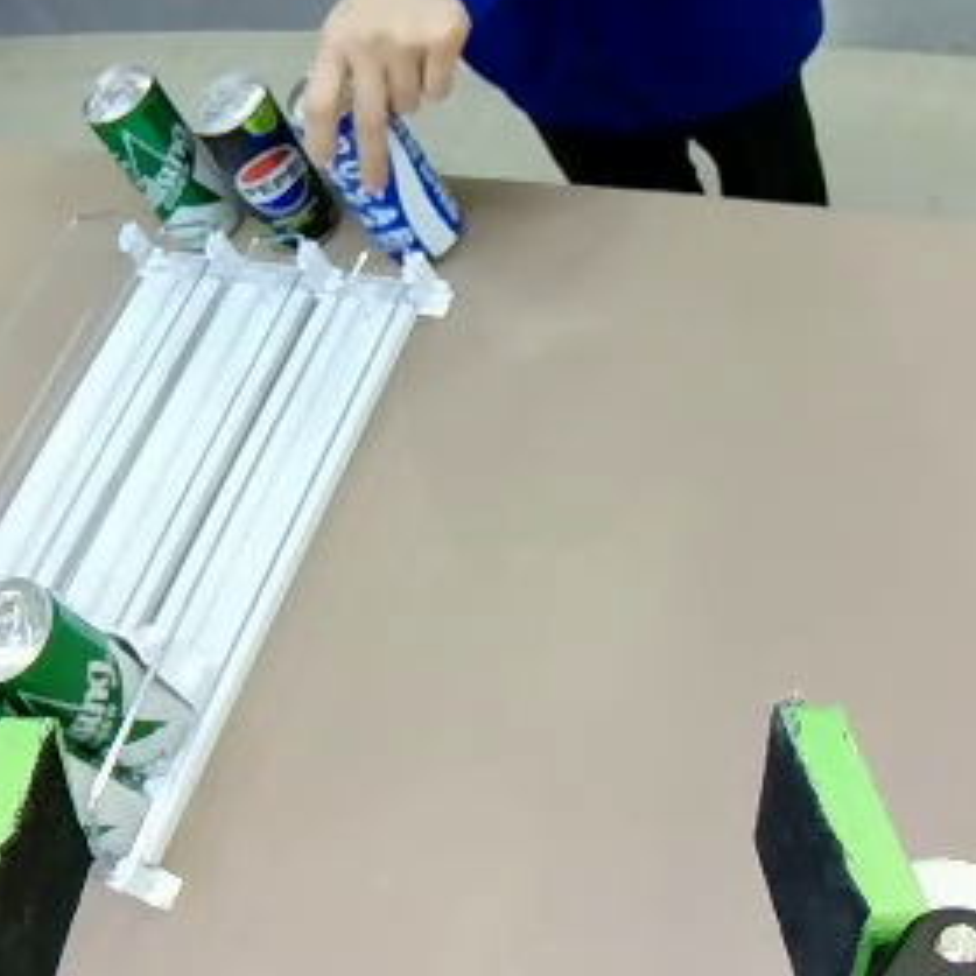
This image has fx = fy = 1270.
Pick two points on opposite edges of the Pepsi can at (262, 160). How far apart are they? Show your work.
Actual size ≈ 11.9 cm
Edges: (213, 81), (311, 239)
Size in the image = √((311 − 213)² + (239 − 81)²) = 186 px
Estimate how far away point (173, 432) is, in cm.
74.9
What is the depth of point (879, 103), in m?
1.897
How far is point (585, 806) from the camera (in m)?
0.538
